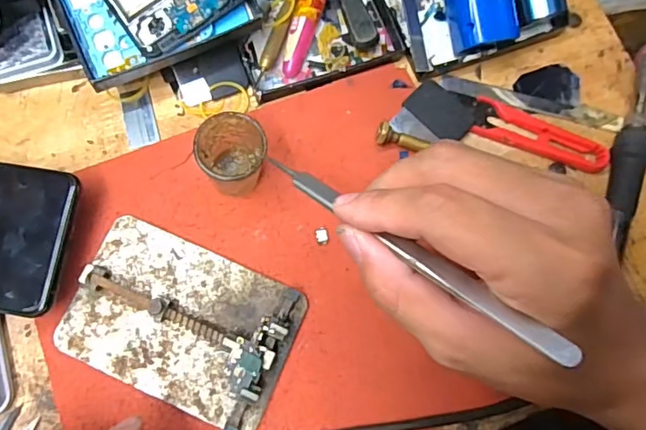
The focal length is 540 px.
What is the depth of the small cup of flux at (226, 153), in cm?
29.6
